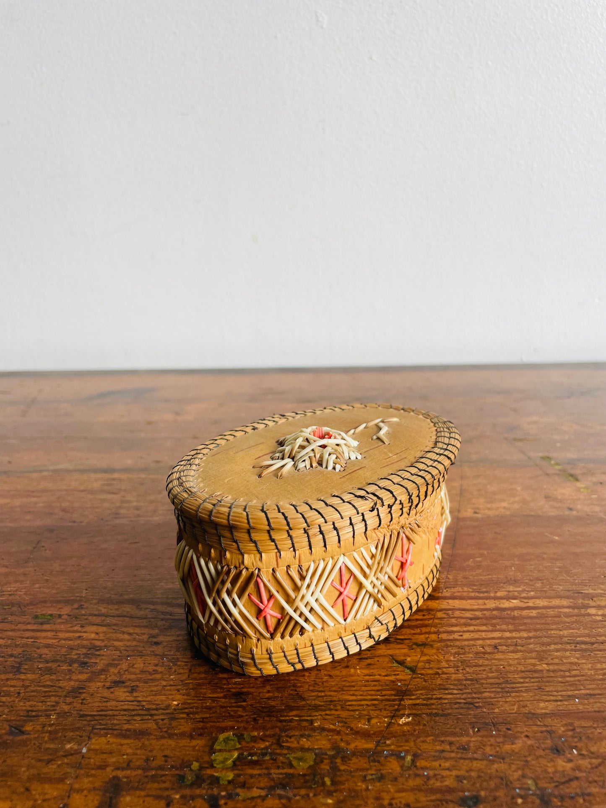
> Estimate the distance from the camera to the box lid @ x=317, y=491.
29.9 cm.
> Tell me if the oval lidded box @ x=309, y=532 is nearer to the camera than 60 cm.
yep
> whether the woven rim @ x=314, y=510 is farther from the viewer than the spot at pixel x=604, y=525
nope
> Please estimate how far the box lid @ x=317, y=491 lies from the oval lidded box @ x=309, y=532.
My estimate is 2.1 cm.
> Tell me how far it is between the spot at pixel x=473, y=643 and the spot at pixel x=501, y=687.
Estimated: 2.6 cm.
